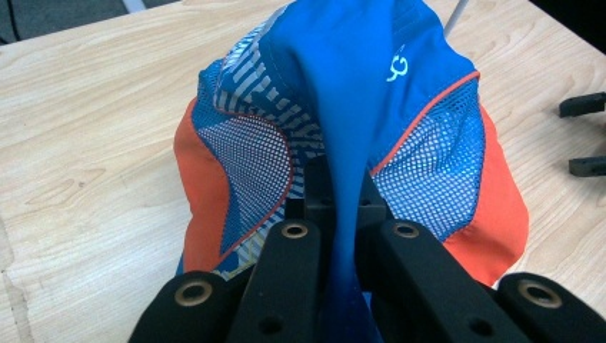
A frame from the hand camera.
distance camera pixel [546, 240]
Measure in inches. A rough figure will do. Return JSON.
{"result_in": 11}

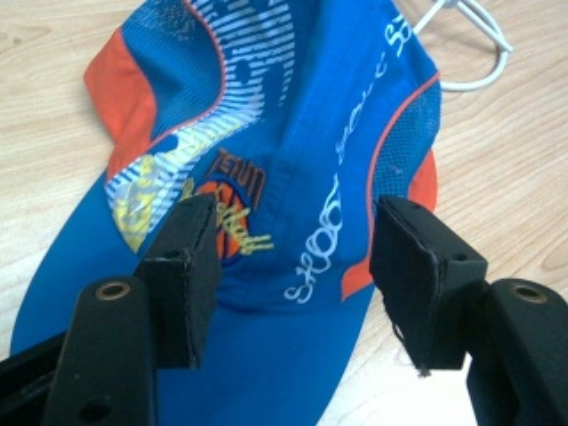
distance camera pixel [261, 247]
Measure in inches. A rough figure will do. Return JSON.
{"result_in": 5}

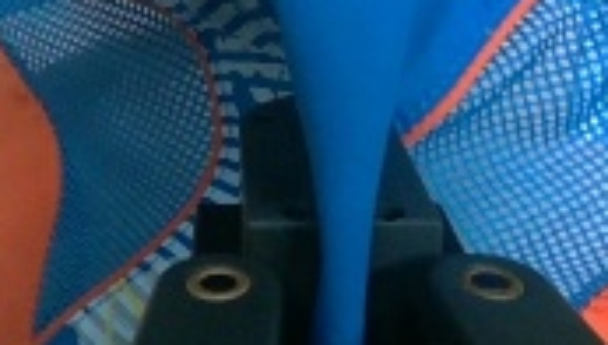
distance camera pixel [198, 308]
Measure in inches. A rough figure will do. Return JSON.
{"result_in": 3}

